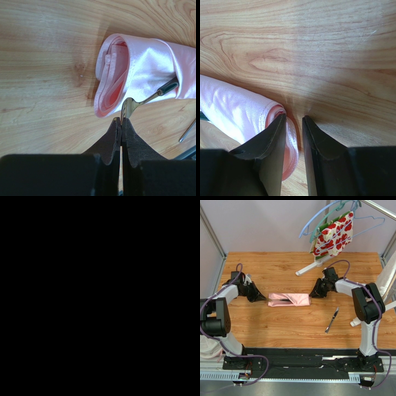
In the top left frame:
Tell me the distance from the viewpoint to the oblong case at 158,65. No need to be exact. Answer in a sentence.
In camera coordinates, the oblong case at 158,65 has a depth of 20 centimetres.
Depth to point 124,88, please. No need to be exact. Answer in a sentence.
From the viewpoint of this photo, point 124,88 is 17 centimetres away.
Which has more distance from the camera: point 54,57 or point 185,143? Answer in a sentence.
Between point 185,143 and point 54,57, the more distant from the lens is point 185,143.
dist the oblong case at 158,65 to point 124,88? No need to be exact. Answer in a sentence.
Between the oblong case at 158,65 and point 124,88, the distance is 6 centimetres.
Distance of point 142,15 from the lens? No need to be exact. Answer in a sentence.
From the lens, point 142,15 is about 18 centimetres away.
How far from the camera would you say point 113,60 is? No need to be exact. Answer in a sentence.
The depth of point 113,60 is 17 centimetres.
